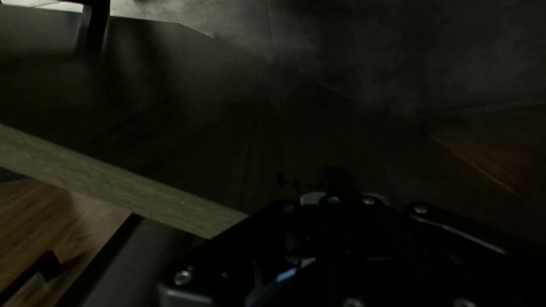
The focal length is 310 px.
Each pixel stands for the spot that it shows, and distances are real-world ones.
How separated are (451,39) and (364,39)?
0.783 ft

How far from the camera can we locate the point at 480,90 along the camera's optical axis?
3.034 ft

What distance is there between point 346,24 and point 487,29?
38.3 cm

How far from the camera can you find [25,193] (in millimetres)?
837

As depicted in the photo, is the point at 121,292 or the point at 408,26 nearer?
the point at 121,292

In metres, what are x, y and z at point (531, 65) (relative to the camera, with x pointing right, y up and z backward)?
(0.726, 0.253, -0.890)

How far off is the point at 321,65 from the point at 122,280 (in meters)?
0.74

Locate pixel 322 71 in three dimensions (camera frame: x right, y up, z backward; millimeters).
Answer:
(140, 246, -927)

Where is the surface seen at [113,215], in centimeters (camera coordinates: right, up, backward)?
(-33.1, -12.6, -64.1)

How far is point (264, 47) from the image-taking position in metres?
0.91

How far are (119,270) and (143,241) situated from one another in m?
0.07

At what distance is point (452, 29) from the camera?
86.6cm

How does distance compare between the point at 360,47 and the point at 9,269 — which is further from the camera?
the point at 360,47

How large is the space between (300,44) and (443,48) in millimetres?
404

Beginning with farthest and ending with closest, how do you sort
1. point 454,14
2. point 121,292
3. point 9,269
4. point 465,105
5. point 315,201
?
point 465,105 > point 454,14 > point 9,269 > point 121,292 > point 315,201

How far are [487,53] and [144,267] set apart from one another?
3.302ft

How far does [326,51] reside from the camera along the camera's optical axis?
905 millimetres

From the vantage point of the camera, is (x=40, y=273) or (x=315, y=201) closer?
(x=315, y=201)

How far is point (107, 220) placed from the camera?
0.63 m

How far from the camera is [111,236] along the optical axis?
0.56 m

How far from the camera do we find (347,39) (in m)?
0.89

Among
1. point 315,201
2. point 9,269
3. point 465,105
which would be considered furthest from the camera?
point 465,105

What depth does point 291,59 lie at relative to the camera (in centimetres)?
91.6
